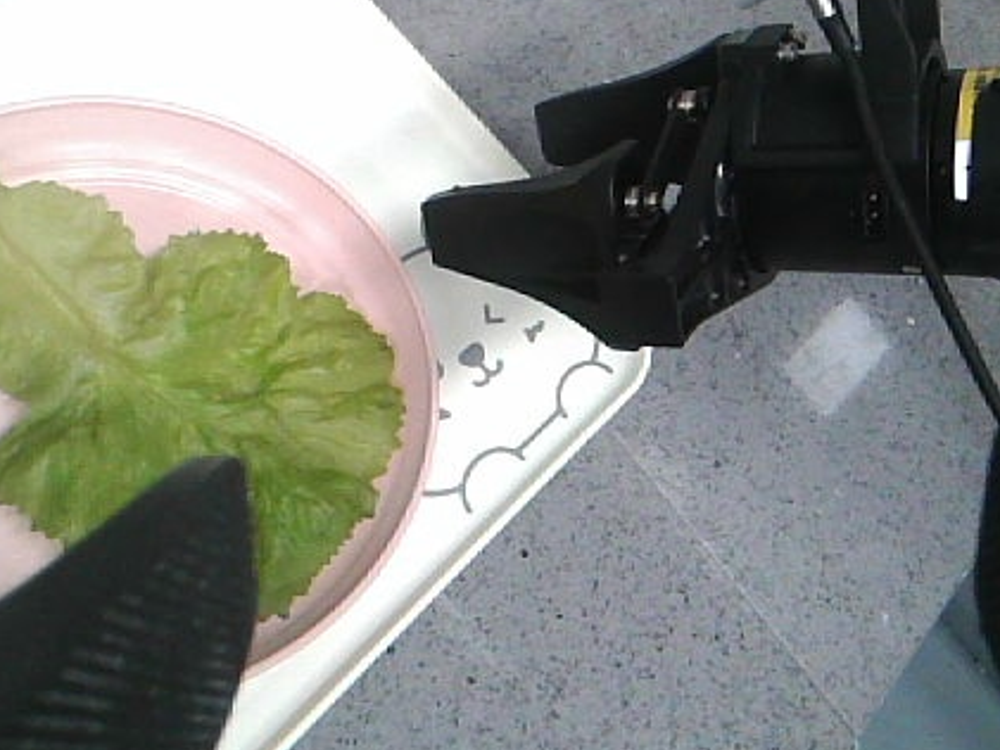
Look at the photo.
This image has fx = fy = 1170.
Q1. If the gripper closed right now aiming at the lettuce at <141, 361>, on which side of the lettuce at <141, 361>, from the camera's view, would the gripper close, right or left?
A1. right

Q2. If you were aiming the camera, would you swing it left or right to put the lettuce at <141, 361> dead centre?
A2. left

